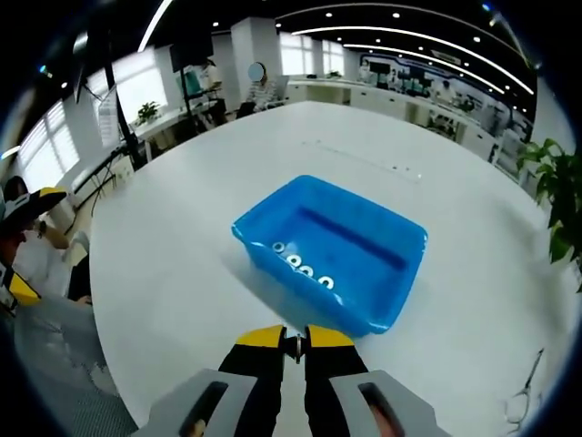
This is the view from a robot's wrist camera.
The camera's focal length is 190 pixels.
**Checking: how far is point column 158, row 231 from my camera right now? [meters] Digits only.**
0.263

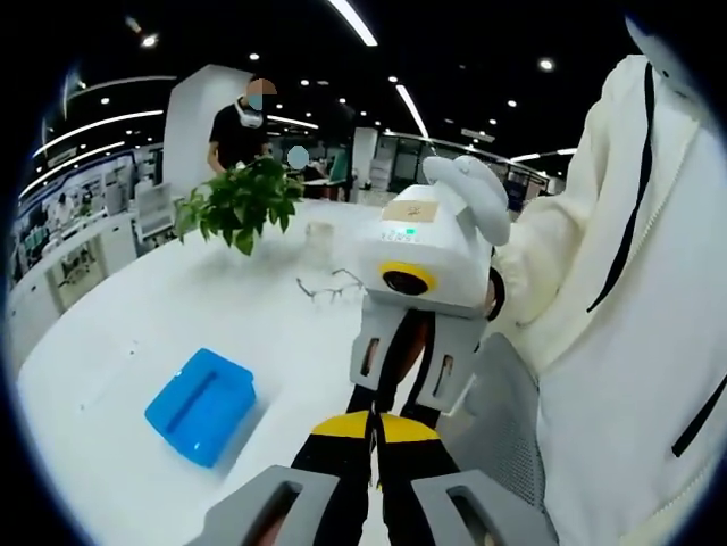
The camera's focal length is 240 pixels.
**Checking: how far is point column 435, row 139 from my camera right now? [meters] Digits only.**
4.710

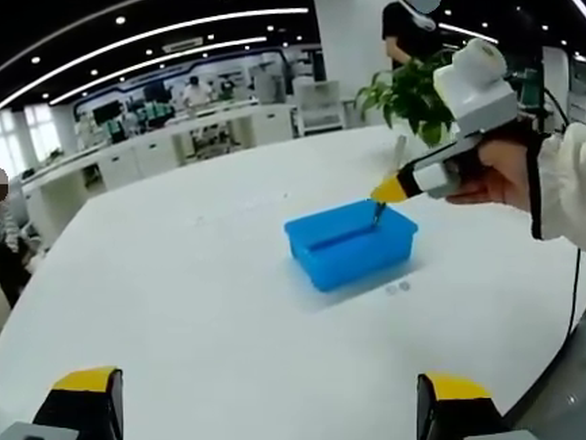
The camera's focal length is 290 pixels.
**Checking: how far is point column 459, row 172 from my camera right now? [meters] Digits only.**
0.228

